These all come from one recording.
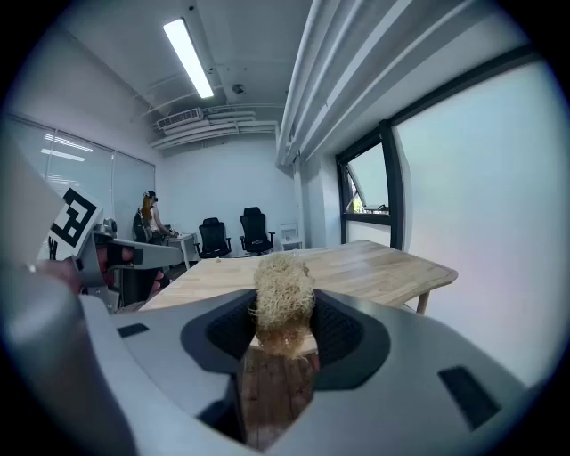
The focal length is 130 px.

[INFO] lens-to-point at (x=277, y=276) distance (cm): 11
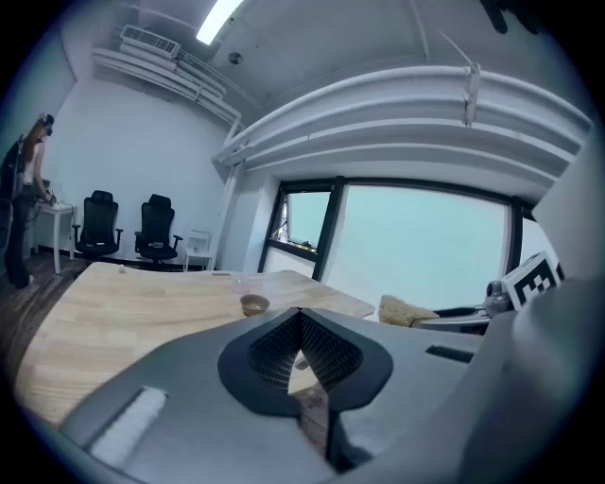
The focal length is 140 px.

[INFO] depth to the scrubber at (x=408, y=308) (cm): 16
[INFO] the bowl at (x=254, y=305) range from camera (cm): 54
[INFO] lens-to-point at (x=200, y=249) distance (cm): 211
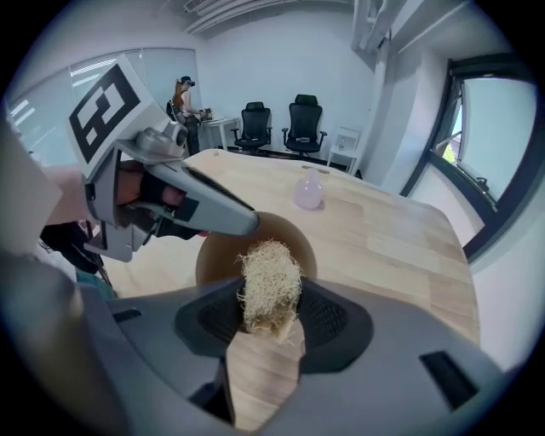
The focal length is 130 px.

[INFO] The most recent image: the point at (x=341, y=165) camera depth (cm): 200
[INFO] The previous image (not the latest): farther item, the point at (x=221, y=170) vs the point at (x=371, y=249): point at (x=221, y=170)
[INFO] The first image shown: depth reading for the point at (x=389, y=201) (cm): 101
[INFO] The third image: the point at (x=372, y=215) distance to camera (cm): 31
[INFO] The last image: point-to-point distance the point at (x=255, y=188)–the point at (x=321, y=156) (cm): 215
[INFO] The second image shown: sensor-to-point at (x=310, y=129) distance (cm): 107
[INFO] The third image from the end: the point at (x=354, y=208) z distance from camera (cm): 187
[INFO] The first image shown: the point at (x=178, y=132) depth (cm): 193
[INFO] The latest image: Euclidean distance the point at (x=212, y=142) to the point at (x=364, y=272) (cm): 316
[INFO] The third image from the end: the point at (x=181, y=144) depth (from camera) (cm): 243
